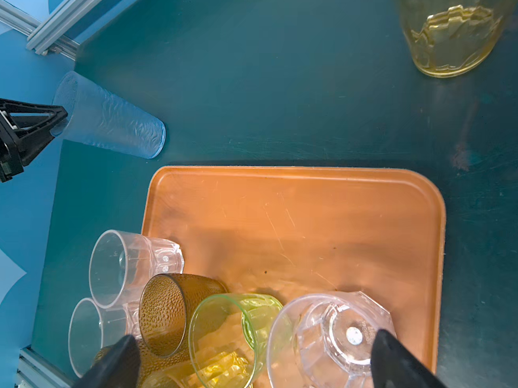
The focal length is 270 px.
Q1. I need the width of the frosted tumbler seen at x=105, y=122. Roughly is fine.
A1. 7 cm

Q2. Estimate depth: the dark brown dimpled tumbler seen at x=173, y=296. Roughly is fine.
A2. 27 cm

Q3. Measure how far the dark brown dimpled tumbler seen at x=173, y=296 and the frosted tumbler seen at x=105, y=122 are from each other. Roughly is fine.
A3. 23 cm

